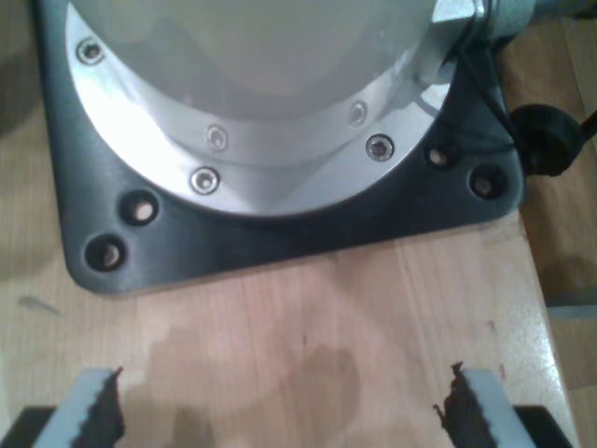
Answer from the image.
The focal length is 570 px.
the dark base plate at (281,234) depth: 180 mm.
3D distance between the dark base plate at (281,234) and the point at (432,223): 48 mm.
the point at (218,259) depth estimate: 179 mm.
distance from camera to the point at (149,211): 184 mm.
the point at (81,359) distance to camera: 177 mm.
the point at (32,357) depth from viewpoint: 177 mm.
